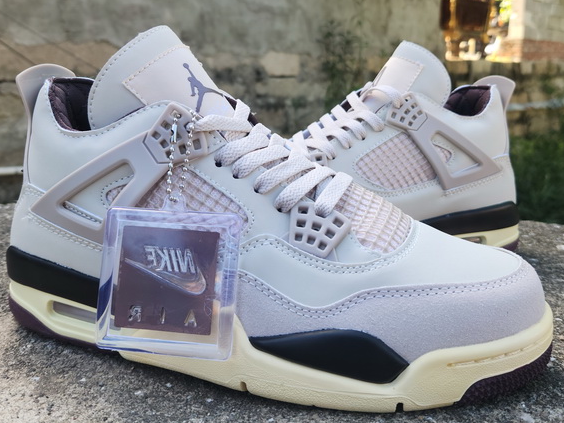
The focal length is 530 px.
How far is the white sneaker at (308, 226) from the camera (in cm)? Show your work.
Opposite edges: (24, 155), (551, 314)
True size across the line of sight ~ 29.0 cm
Size in the image = sqrt((551 - 24)**2 + (314 - 155)**2) = 550 px
Distance from the camera = focal length * true size / size in the image = 530 * 29.0 / 550 = 27.9 cm
